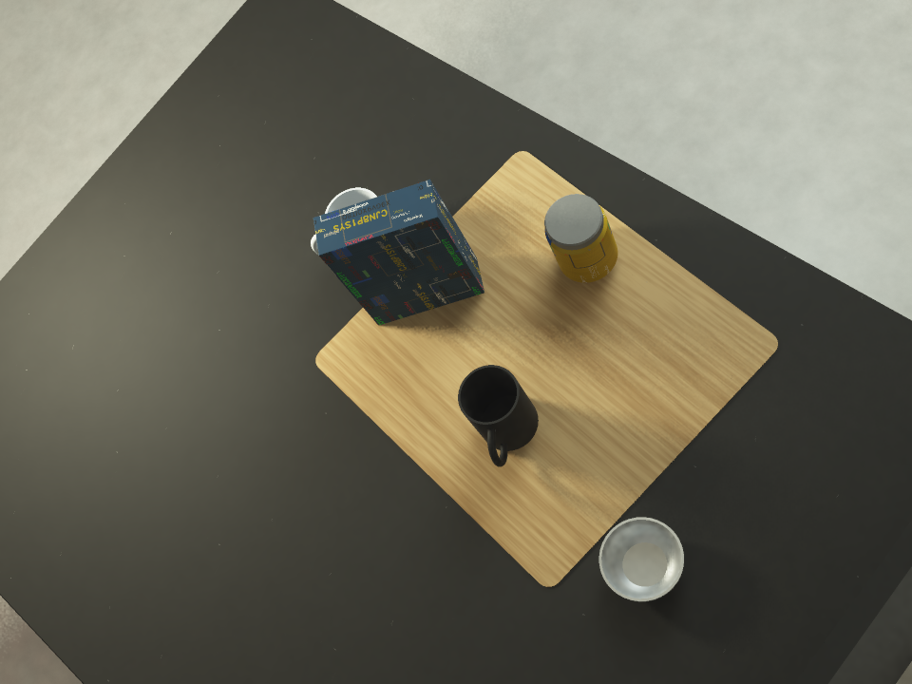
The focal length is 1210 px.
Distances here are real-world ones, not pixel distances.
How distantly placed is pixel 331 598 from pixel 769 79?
1440 millimetres

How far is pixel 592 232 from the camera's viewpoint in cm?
153.5

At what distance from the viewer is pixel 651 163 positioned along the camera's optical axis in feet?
7.913

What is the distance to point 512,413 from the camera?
1.478 metres

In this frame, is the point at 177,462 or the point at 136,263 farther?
the point at 136,263

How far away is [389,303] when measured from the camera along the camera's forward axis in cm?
164.6

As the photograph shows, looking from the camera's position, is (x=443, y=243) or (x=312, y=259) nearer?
(x=443, y=243)

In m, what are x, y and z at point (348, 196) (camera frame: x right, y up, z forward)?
(-0.151, 0.205, 1.691)

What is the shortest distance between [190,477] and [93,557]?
6.86 inches

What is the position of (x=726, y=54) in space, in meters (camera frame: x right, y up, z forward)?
(0.552, 0.587, 2.460)

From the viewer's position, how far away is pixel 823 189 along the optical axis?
2.286m

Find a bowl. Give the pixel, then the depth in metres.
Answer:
[641, 559], 1.467 metres

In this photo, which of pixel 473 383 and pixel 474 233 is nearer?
pixel 473 383

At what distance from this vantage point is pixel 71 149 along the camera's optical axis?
2.866m

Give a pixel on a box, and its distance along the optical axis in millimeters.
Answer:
[399,253], 1533 millimeters

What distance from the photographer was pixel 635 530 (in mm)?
1471

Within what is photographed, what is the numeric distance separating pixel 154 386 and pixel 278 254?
266 millimetres

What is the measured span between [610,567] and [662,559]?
0.210 feet

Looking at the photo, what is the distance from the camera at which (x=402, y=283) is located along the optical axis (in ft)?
5.263
